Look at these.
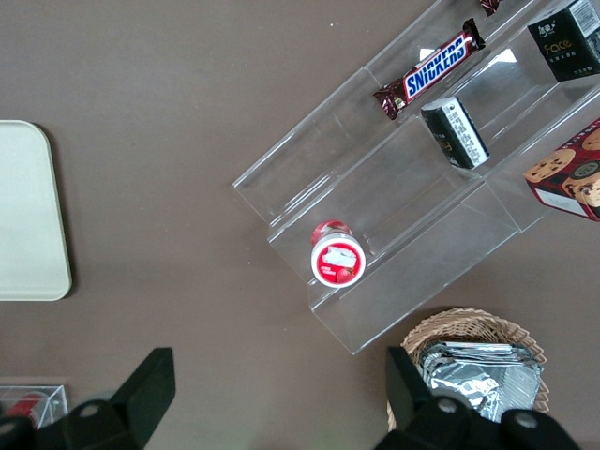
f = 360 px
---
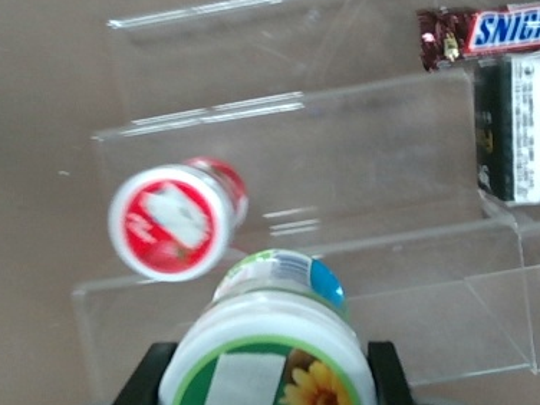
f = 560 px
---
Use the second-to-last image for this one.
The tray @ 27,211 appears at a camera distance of 52.3 cm.
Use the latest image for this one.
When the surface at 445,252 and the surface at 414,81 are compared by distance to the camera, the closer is the surface at 445,252.
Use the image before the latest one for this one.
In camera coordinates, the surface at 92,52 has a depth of 47.3 cm.
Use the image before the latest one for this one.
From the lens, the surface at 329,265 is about 36.3 cm away.
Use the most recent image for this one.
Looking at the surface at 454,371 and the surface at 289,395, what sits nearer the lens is the surface at 289,395.
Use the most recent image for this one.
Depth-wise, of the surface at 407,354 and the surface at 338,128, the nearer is the surface at 407,354.
